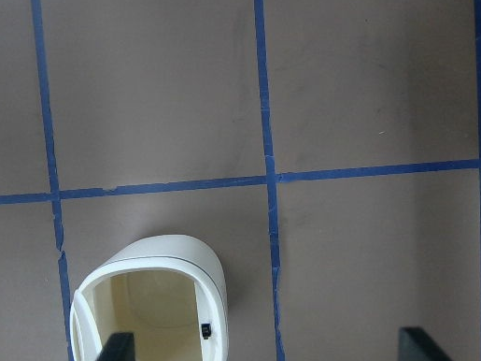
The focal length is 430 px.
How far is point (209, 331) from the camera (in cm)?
35.4
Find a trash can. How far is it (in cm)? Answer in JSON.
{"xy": [156, 266], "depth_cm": 35.7}
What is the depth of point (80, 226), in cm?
48.9
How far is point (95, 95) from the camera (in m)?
0.472
